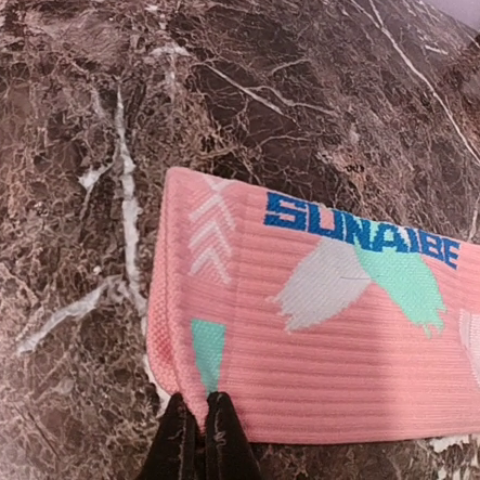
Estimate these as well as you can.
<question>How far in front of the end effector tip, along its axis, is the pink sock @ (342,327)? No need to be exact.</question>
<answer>Close to 3 centimetres.</answer>
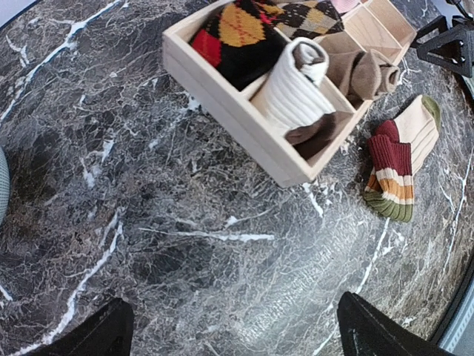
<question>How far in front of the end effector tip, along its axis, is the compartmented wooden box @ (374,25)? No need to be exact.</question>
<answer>Close to 23 centimetres.</answer>
